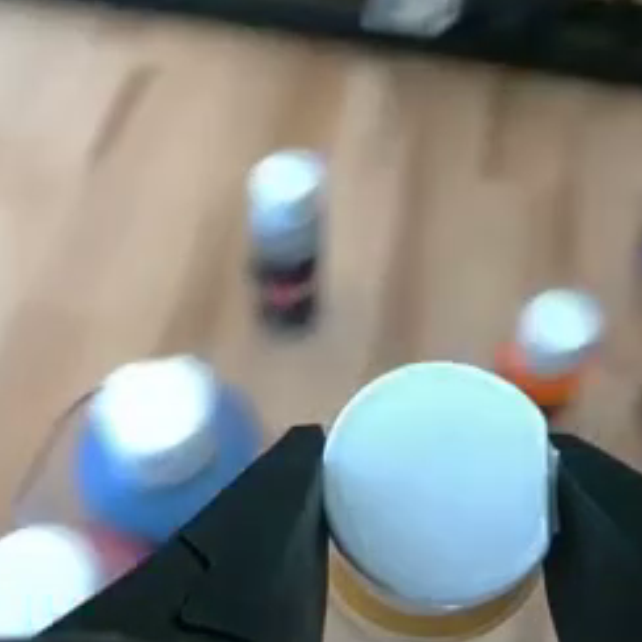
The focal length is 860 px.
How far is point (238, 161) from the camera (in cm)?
48.0
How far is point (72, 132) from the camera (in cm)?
48.3
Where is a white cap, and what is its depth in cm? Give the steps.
Position in the image: (156, 398)
Endpoints: (153, 361), (153, 485)
Size in pixels = 485 − 361 = 124 px
Actual size ≈ 3.0 cm
Depth = focal length × actual size ÷ size in pixels = 860 × 3.0 ÷ 124 = 20.8 cm
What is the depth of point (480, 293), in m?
0.44
